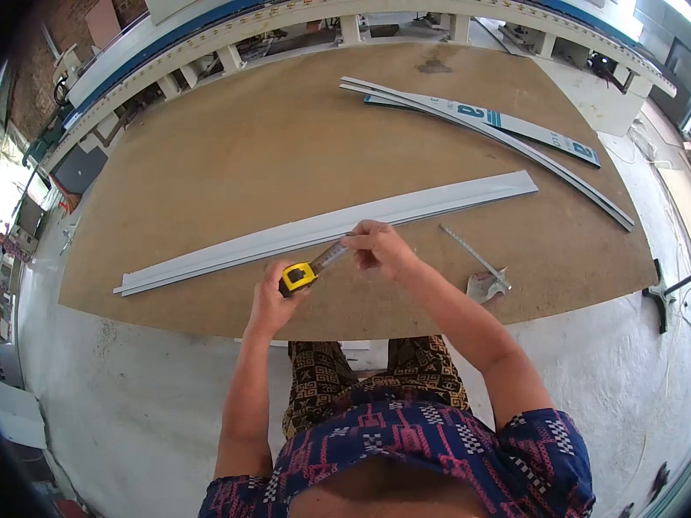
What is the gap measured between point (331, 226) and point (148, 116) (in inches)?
63.24

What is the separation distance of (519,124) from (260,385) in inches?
37.43

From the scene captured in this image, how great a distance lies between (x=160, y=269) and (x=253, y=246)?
26.6 centimetres

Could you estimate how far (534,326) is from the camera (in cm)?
97.1

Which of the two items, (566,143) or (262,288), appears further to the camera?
(566,143)

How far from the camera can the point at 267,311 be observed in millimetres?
396

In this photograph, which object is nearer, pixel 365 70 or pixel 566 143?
pixel 566 143

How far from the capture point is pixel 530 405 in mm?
233

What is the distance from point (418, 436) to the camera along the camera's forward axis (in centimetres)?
19.9

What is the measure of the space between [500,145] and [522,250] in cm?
32.8

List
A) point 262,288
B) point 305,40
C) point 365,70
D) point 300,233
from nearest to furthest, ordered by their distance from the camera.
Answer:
point 262,288 → point 300,233 → point 365,70 → point 305,40

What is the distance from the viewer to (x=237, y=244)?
50.9 cm

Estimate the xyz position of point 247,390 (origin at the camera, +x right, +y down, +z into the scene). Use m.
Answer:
(-0.151, 0.199, 0.347)

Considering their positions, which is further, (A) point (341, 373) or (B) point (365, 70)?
(B) point (365, 70)

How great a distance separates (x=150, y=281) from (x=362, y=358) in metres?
0.804

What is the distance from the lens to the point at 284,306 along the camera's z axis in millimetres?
414

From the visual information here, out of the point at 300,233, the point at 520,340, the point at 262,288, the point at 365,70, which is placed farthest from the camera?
the point at 520,340

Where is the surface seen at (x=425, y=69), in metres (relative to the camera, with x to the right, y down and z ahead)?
(0.301, -0.740, 0.806)

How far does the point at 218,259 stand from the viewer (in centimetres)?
51.9

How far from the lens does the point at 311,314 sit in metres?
0.525

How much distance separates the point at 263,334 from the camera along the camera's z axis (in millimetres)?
390

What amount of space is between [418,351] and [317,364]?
0.730ft

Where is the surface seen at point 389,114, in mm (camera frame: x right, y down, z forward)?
(123, -427, 693)
